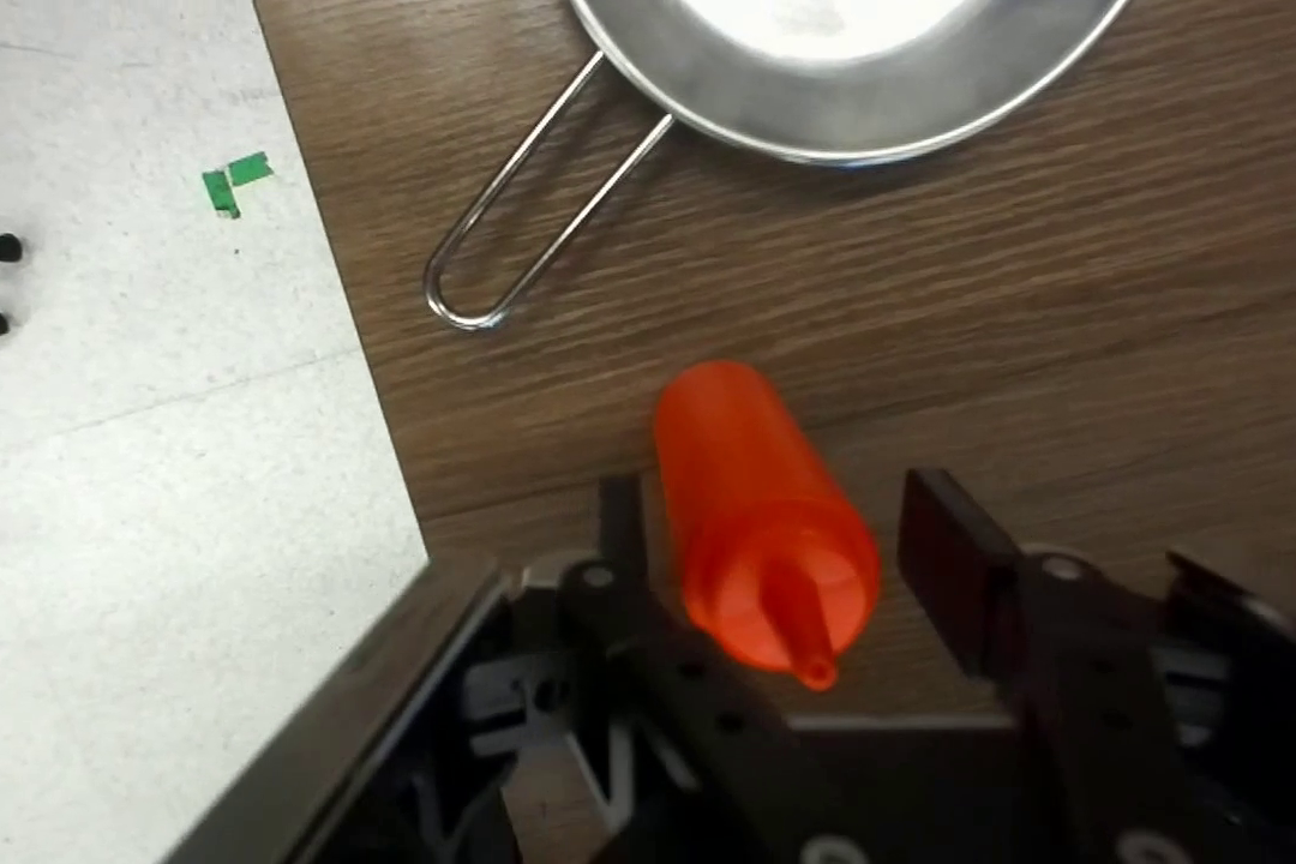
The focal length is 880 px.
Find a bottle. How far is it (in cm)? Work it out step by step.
Pixel: (742, 456)
Edge pixels: (679, 582), (833, 477)
Apparent size = √((833 - 679)² + (582 - 477)²) = 186 px
True size ≈ 3.5 cm
Distance = focal length × true size / apparent size = 880 × 3.5 / 186 = 16.6 cm
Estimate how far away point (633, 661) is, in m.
0.10
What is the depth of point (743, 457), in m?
0.17
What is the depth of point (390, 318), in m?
0.23
